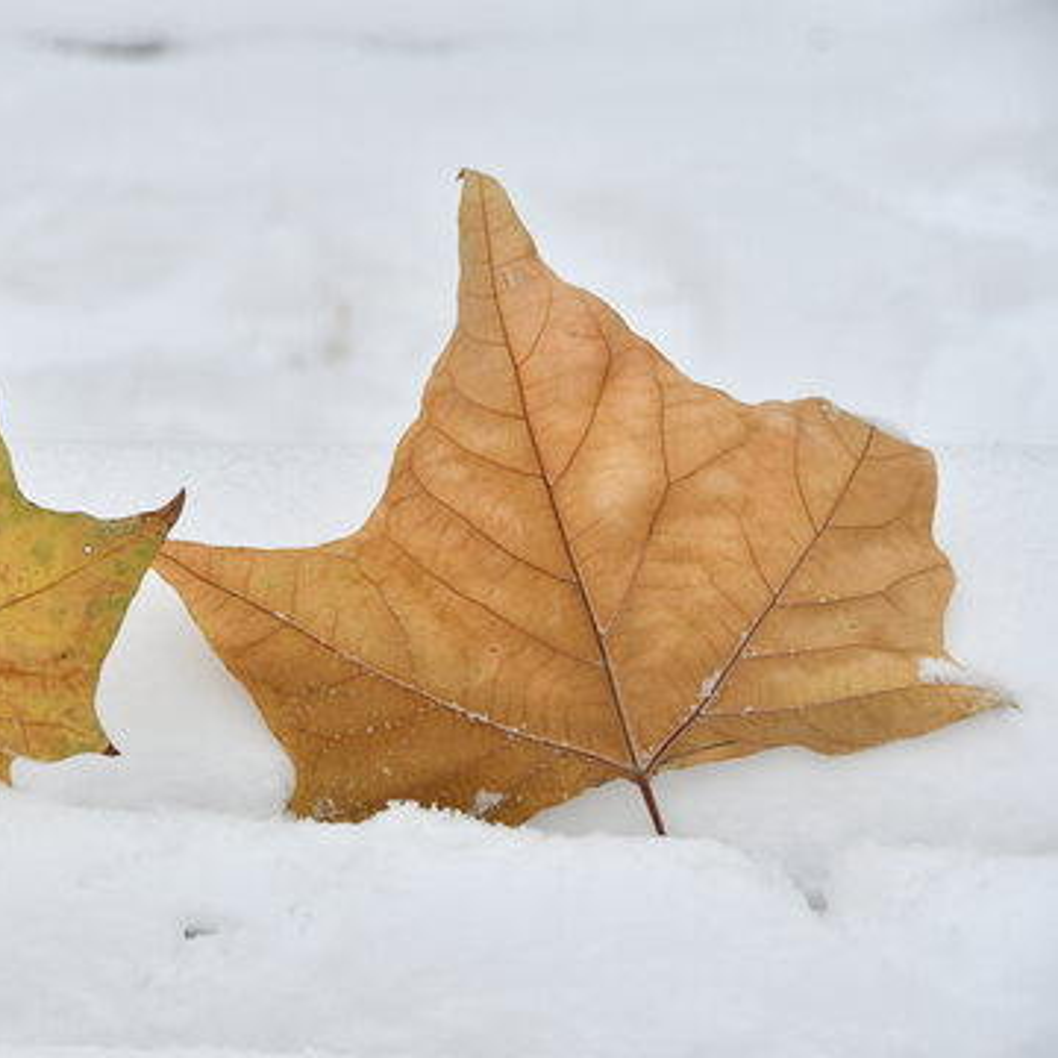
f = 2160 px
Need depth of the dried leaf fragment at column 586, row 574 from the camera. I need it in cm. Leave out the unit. 41.8
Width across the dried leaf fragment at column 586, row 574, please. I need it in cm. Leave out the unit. 14.4
